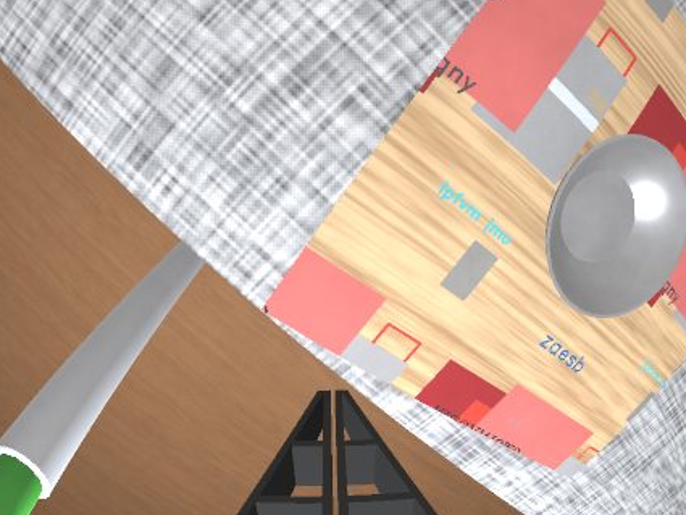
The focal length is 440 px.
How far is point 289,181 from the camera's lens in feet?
0.96

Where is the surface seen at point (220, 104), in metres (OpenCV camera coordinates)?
(-0.083, -0.104, 0.274)

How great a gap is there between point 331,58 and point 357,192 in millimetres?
93

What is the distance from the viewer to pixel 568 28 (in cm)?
25.8

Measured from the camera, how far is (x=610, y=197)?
0.978ft

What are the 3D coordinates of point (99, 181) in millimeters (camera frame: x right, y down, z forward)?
(-721, -227, 1137)

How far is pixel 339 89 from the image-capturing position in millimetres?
274

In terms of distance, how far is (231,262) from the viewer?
31.2cm

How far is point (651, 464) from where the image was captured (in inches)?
16.58

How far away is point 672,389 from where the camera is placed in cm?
37.8

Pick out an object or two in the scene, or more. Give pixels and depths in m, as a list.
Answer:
- bowl (617, 226): 0.306 m

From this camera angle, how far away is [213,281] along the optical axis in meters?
1.25

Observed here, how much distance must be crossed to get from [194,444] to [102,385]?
1086mm
